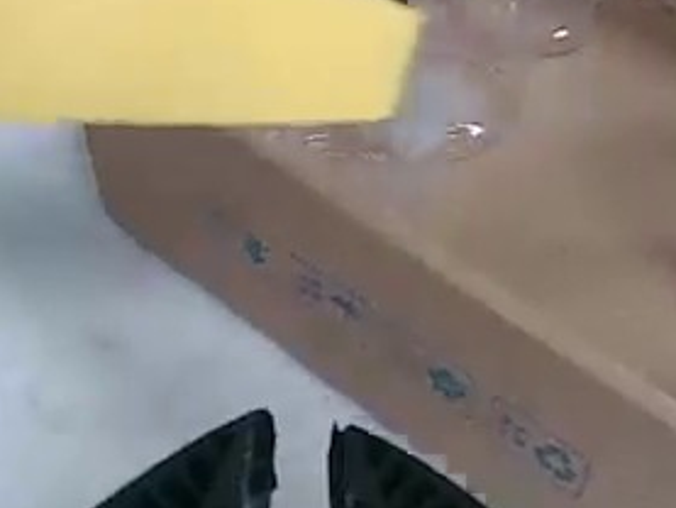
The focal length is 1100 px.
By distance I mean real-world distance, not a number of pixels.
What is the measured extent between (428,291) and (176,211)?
6.4 centimetres

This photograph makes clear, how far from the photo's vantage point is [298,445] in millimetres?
214

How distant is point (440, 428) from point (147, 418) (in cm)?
6.0

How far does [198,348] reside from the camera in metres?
0.230

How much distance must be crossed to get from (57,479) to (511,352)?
0.095 m

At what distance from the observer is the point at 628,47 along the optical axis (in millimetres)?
282

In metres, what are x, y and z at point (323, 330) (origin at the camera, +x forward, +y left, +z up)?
(0.203, 0.003, -0.014)

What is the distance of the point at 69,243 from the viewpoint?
250 mm

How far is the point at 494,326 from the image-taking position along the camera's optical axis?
164mm

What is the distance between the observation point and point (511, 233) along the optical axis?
243 millimetres

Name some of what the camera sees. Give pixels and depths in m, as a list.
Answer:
- box [477,379]: 0.177 m

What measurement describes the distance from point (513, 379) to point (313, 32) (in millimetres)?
82

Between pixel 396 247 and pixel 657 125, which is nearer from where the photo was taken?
pixel 396 247

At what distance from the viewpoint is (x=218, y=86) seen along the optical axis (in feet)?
0.328

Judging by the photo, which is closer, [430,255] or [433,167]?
[430,255]

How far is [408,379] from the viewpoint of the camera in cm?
19.3

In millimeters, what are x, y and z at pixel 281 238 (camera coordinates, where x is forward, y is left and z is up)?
(192, 10, 3)
